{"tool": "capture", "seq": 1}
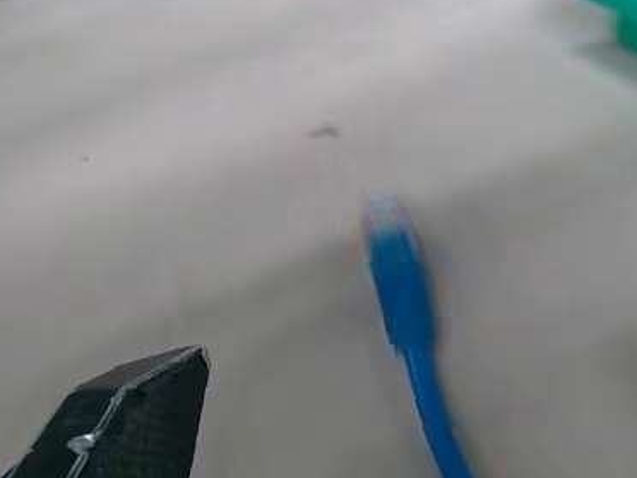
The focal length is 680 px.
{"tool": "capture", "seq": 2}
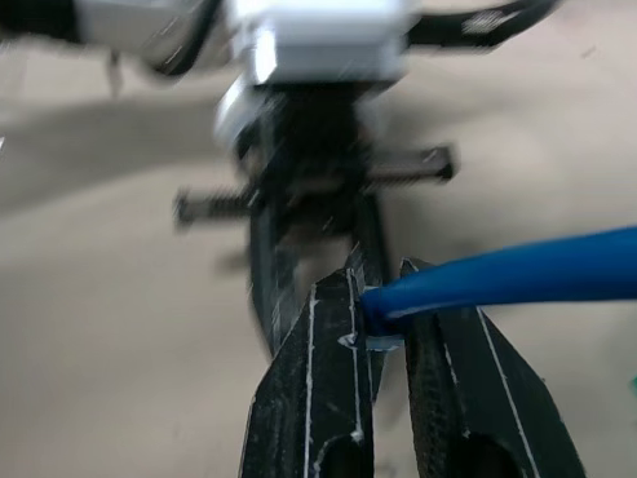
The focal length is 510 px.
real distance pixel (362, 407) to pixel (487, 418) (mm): 15
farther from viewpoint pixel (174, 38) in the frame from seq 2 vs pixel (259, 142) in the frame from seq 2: pixel (174, 38) in the frame from seq 2
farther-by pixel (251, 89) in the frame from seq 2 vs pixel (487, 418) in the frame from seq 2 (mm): 95
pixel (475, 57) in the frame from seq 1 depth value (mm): 213
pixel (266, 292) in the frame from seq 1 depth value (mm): 150
